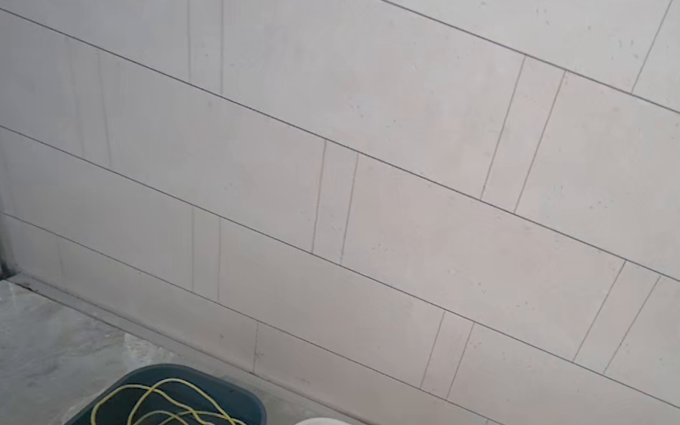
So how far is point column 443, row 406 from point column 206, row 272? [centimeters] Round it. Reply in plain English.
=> Straight line: 35 cm.
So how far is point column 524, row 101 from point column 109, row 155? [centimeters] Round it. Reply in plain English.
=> Straight line: 50 cm.
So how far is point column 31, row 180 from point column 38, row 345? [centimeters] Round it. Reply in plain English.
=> Straight line: 20 cm.
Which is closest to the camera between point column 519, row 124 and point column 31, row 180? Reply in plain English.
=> Point column 519, row 124 is closer.
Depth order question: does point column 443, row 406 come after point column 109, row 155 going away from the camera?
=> no
